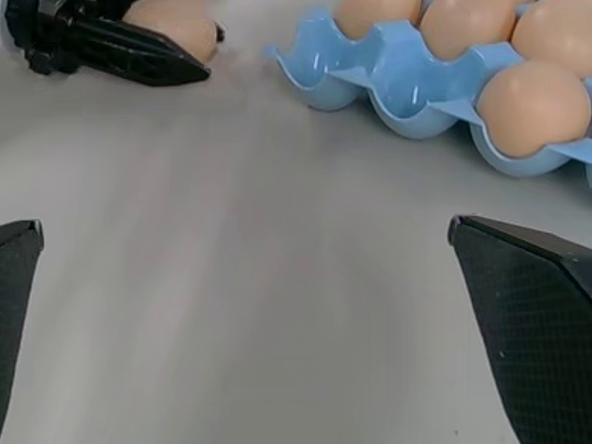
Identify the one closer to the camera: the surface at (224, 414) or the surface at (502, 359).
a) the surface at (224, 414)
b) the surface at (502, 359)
b
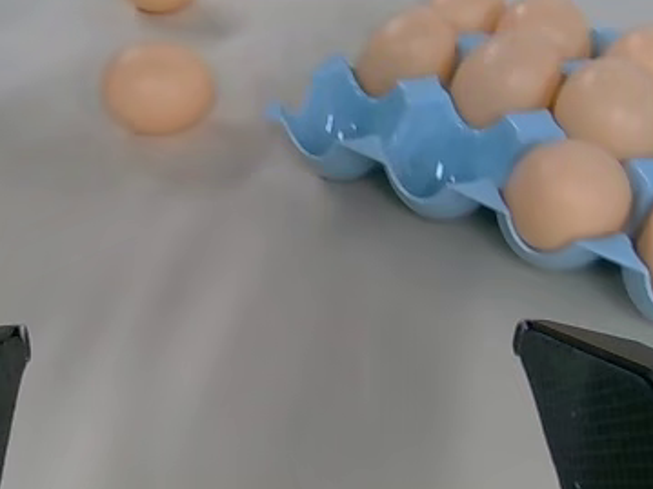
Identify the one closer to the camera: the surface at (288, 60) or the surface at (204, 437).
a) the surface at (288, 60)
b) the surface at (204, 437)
b
